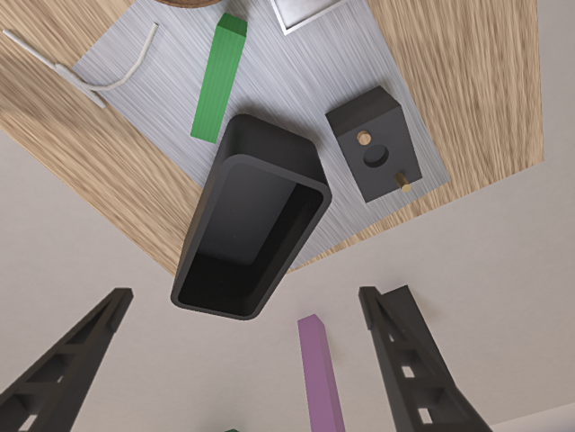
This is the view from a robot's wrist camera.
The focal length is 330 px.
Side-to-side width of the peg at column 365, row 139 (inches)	0.4
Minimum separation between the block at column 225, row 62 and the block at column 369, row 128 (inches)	4.3
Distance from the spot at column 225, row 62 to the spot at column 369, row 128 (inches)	5.8
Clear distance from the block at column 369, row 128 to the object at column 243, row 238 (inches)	1.0
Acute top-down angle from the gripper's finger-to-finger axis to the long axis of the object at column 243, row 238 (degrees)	66
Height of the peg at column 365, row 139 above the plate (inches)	0.3
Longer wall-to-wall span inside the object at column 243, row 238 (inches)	8.2
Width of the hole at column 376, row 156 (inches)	1.1
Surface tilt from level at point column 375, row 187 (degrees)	0
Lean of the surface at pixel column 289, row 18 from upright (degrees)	90
